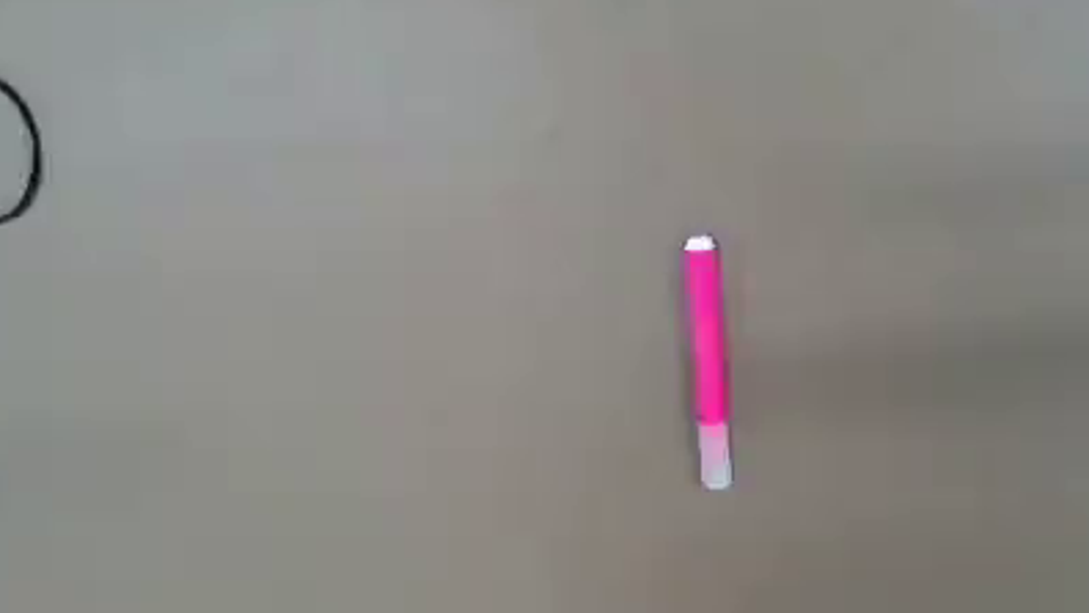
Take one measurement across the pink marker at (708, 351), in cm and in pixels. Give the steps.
True span ≈ 13.5 cm
Edges: (701, 234), (718, 490)
Apparent span = √((718 − 701)² + (490 − 234)²) = 257 px
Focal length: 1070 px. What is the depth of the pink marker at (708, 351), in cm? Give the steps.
Depth = focal length × true span ÷ apparent span = 1070 × 13.5 ÷ 257 = 56.2 cm
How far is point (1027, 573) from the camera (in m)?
0.582
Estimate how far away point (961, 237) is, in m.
0.546
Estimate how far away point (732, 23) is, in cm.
52.8
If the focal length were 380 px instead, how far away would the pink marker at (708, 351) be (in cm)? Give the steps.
Depth = focal length × true span ÷ apparent span = 380 × 13.5 ÷ 257 = 20.0 cm
